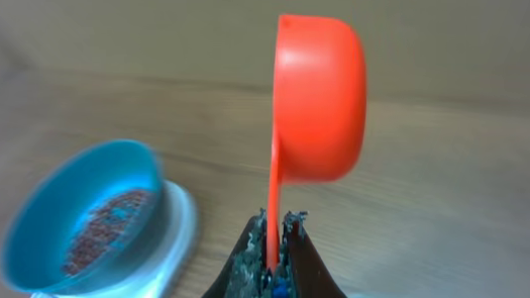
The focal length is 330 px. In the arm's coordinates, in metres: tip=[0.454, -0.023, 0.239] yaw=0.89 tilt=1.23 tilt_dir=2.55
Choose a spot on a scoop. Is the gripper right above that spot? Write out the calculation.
Scoop: pixel (320, 74)
Going straight down, the gripper lands at: (282, 235)
Offset right in the image ~ 0.018 m
Offset up in the image ~ 0.035 m
Image right, in the arm's axes = (cos(yaw), sin(yaw)) = (cos(0.89), sin(0.89)) = (0.629, 0.777)
Image up, in the arm's axes = (-sin(yaw), cos(yaw)) = (-0.777, 0.629)
Move = offset right * image right + offset up * image up = 0.018 * (0.629, 0.777) + 0.035 * (-0.777, 0.629) = (-0.016, 0.036) m
New position = tip + move = (0.454, -0.023) + (-0.016, 0.036) = (0.438, 0.013) m
Length of the move = sqrt((-0.016)**2 + 0.036**2) = 0.039 m
Lined up (within 0.02 m)? 0.039 >= 0.02, so no
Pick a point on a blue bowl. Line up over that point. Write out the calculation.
Blue bowl: pixel (114, 168)
Going straight down, the gripper lands at: (282, 235)
Offset right in the image ~ -0.262 m
Offset up in the image ~ 0.198 m
Image right, in the arm's axes = (cos(yaw), sin(yaw)) = (cos(0.89), sin(0.89)) = (0.629, 0.777)
Image up, in the arm's axes = (-sin(yaw), cos(yaw)) = (-0.777, 0.629)
Move = offset right * image right + offset up * image up = -0.262 * (0.629, 0.777) + 0.198 * (-0.777, 0.629) = (-0.319, -0.079) m
New position = tip + move = (0.454, -0.023) + (-0.319, -0.079) = (0.135, -0.102) m
Length of the move = sqrt((-0.319)**2 + (-0.079)**2) = 0.329 m
Already lined up (within 0.02 m)? 0.329 >= 0.02, so no
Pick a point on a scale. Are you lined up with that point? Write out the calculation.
Scale: pixel (147, 283)
Going straight down, the gripper lands at: (282, 235)
Offset right in the image ~ -0.204 m
Offset up in the image ~ 0.074 m (measured parallel to the ground, though from here the point appears below the landing spot)
Image right, in the arm's axes = (cos(yaw), sin(yaw)) = (cos(0.89), sin(0.89)) = (0.629, 0.777)
Image up, in the arm's axes = (-sin(yaw), cos(yaw)) = (-0.777, 0.629)
Move = offset right * image right + offset up * image up = -0.204 * (0.629, 0.777) + 0.074 * (-0.777, 0.629) = (-0.186, -0.112) m
New position = tip + move = (0.454, -0.023) + (-0.186, -0.112) = (0.268, -0.135) m
Length of the move = sqrt((-0.186)**2 + (-0.112)**2) = 0.217 m
Lined up (within 0.02 m)? 0.217 >= 0.02, so no
